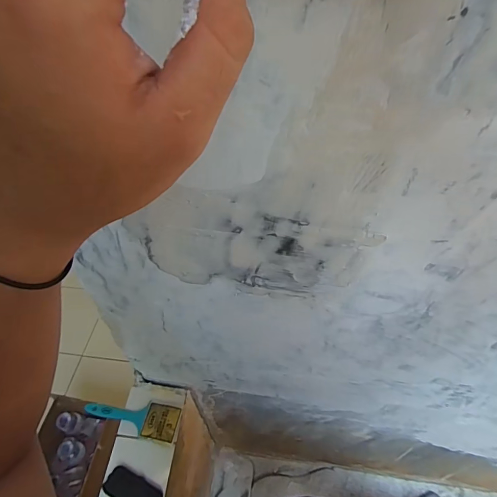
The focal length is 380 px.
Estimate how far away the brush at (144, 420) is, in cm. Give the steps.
Edges: (85, 405), (177, 426)
Actual size across the view ≈ 19.1 cm
Size in pixels = √((177 − 85)² + (426 − 405)²) = 94 px
Depth = focal length × actual size / size in pixels = 380 × 19.1 / 94 = 77.2 cm
